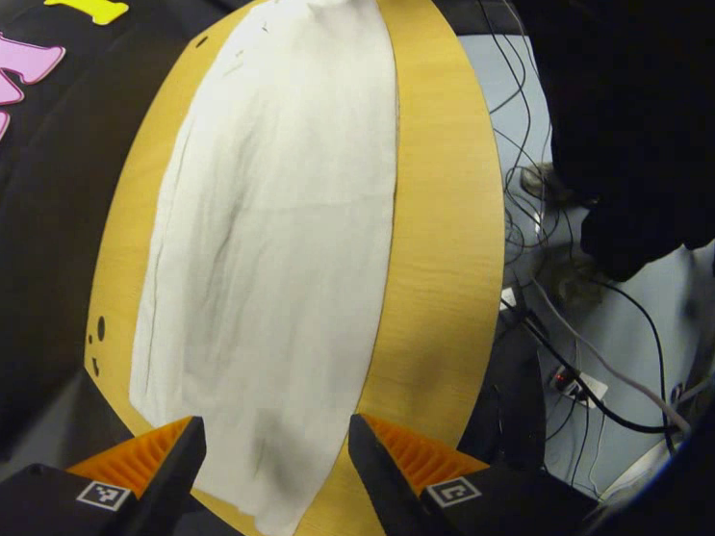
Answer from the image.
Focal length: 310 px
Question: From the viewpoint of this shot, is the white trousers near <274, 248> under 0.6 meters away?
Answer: yes

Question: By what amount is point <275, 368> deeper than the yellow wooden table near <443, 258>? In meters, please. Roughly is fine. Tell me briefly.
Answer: 0.04 meters behind.

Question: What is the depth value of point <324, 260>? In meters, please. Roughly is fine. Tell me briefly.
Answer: About 0.21 meters from the camera.

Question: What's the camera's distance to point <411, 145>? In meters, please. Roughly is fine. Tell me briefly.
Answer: 0.20 meters.

